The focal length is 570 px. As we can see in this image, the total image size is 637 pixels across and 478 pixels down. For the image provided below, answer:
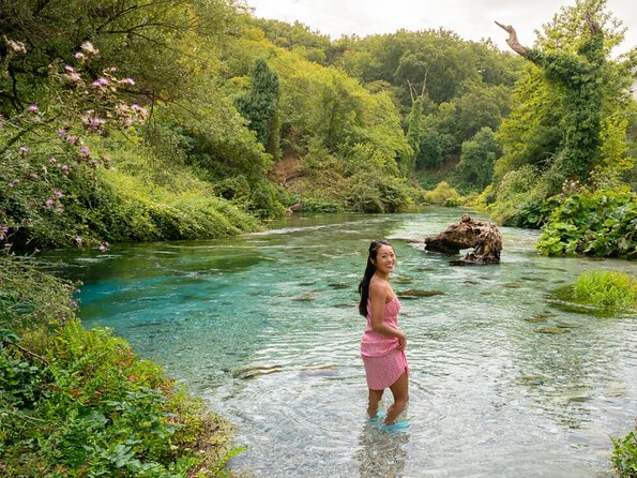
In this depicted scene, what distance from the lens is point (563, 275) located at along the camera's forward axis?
11886 millimetres

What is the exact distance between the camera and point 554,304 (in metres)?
9.11

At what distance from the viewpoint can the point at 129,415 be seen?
364cm

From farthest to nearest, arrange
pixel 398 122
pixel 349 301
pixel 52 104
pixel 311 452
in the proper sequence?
1. pixel 398 122
2. pixel 349 301
3. pixel 52 104
4. pixel 311 452

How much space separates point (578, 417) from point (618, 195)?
1369 centimetres

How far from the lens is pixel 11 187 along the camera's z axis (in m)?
4.72

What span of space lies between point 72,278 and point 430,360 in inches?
306

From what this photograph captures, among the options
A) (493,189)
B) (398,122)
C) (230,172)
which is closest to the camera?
(230,172)

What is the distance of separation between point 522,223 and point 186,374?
22.9m

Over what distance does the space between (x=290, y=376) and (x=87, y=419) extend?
102 inches

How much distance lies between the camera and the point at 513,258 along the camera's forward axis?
48.7 ft

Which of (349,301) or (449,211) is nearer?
(349,301)

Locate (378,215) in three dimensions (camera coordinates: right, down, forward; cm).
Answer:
(372, -143, 3542)

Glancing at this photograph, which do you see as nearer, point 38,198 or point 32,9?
point 38,198

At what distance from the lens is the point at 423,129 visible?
76678 mm

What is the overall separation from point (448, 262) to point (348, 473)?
10.9m

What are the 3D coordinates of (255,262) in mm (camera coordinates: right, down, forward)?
(-1569, 573, 14293)

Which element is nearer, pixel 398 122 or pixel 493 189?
pixel 493 189

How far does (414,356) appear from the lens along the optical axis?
6.52m

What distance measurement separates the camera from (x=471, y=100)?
77203 mm

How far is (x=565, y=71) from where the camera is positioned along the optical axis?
28.2 meters

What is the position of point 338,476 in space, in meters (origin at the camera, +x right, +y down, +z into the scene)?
(0.13, 1.56, 3.76)

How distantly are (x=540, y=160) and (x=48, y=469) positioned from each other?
33.8 m
